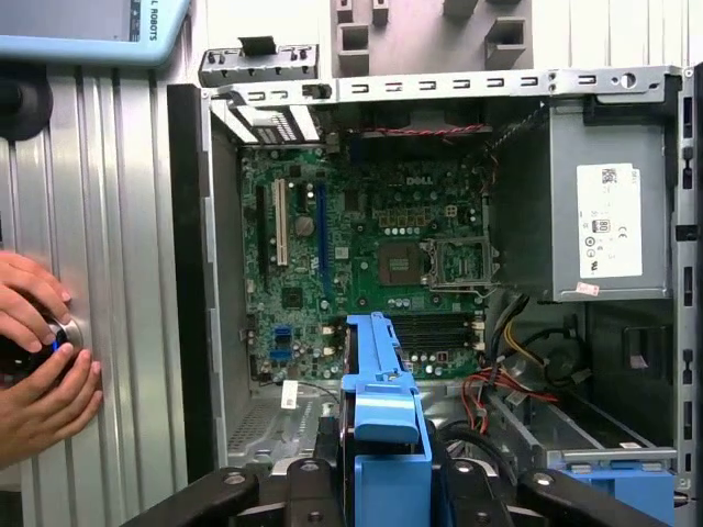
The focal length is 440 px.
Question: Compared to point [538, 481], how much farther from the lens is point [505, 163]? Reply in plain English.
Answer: 28.4 cm, approximately.

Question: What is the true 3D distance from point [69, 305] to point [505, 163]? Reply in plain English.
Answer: approx 47.3 cm

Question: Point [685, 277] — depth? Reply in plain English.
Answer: Somewhere near 28.8 cm.

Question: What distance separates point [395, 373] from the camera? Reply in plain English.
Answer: I'd estimate 15.6 cm.

